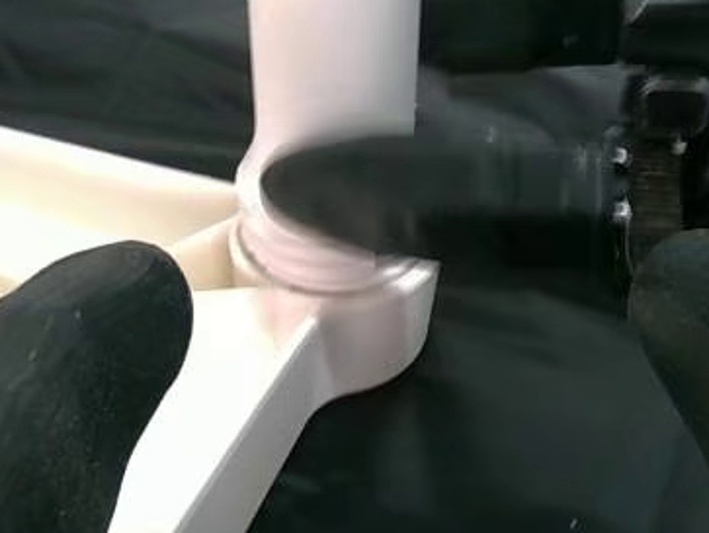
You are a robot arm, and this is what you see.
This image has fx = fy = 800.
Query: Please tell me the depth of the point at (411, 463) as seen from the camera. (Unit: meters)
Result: About 0.203 meters from the camera.
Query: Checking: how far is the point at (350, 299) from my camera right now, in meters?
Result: About 0.187 meters.
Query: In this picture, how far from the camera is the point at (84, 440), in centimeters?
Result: 6.9 centimeters from the camera.
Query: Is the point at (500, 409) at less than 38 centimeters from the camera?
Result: Yes
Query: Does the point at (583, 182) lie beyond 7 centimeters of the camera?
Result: Yes
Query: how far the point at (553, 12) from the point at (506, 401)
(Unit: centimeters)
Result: Looks like 10.2 centimeters.
